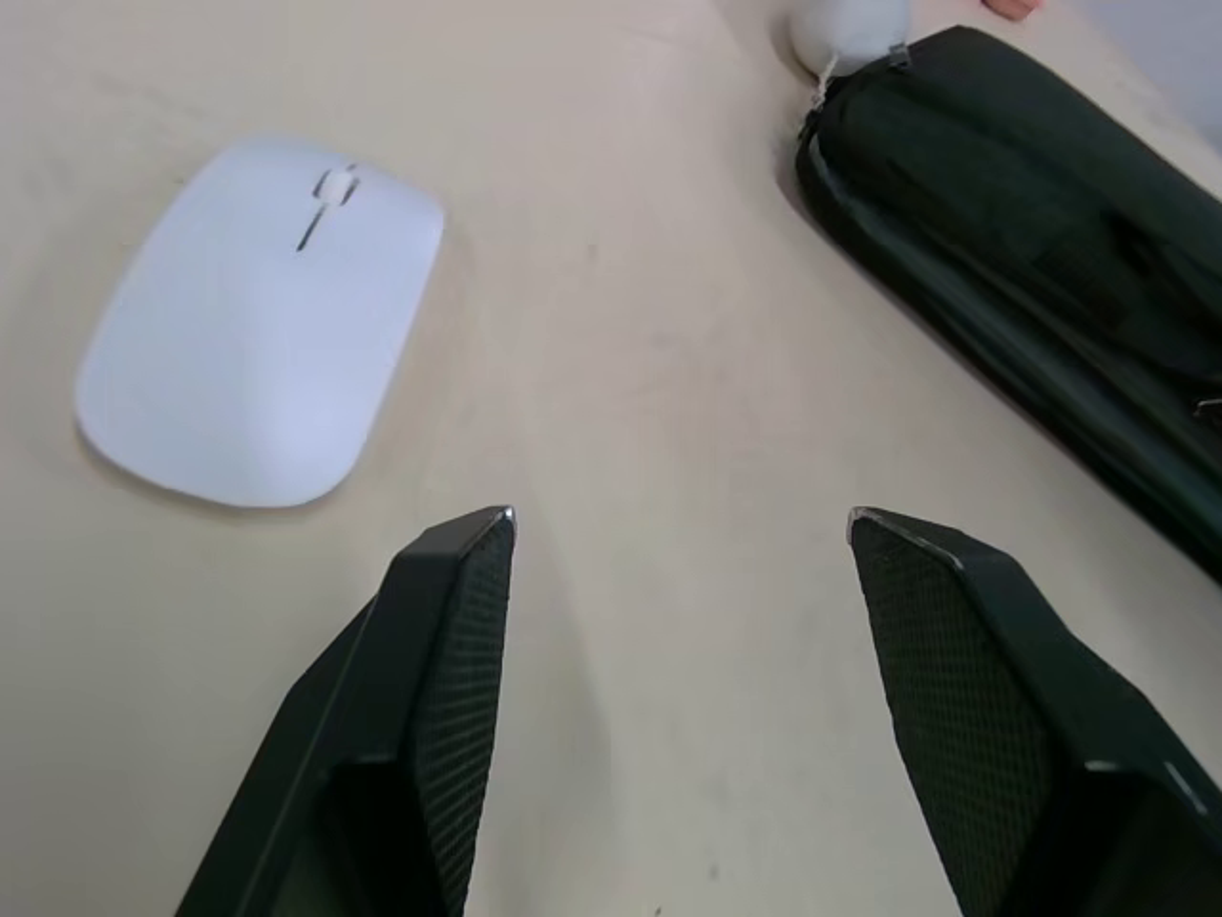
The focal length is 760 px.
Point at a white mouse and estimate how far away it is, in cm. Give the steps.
Location: (249, 344)
Edges: (128, 270), (390, 377)
Size in pixels = √((390 - 128)² + (377 - 270)²) = 283 px
Physical size ≈ 5.6 cm
Distance = focal length · physical size / size in pixels = 760 · 5.6 / 283 = 15.0 cm
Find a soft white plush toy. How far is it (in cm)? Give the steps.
Location: (837, 37)
Edges: (793, 42), (904, 42)
Size in pixels = 904 - 793 = 111 px
Physical size ≈ 5.5 cm
Distance = focal length · physical size / size in pixels = 760 · 5.5 / 111 = 37.7 cm
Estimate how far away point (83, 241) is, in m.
0.160
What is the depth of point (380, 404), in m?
0.158
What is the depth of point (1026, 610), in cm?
6.7
